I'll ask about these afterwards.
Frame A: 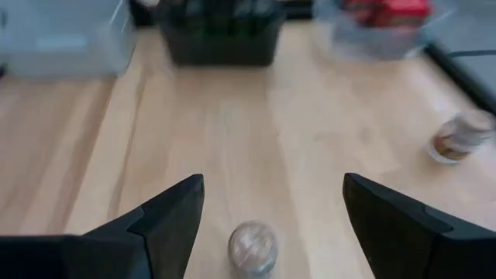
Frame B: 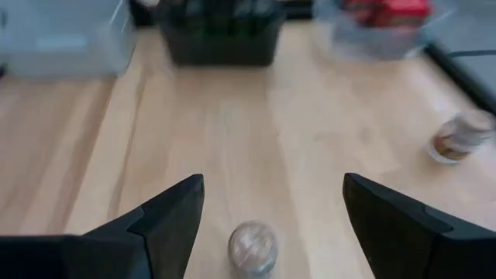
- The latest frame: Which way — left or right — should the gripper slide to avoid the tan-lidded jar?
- Left.
